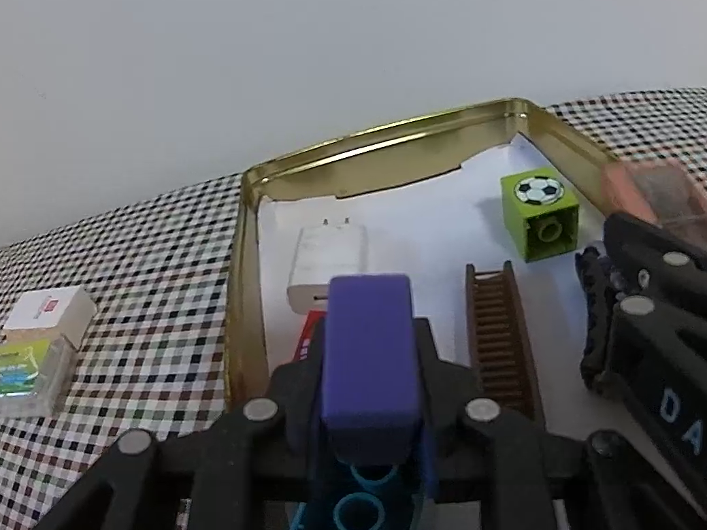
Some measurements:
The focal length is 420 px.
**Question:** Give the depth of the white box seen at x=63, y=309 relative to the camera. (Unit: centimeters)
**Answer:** around 21.7cm

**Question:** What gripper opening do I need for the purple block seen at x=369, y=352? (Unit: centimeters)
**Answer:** around 1.9cm

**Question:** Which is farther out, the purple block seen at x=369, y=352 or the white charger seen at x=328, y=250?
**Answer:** the white charger

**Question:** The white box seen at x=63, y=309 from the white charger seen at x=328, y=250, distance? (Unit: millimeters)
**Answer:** around 188mm

